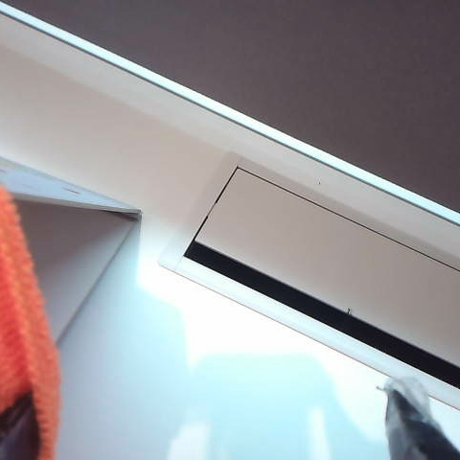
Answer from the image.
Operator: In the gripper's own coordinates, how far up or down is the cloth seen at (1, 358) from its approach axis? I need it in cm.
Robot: up by 1.5 cm
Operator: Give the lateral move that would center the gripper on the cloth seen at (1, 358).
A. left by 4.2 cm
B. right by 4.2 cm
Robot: A. left by 4.2 cm
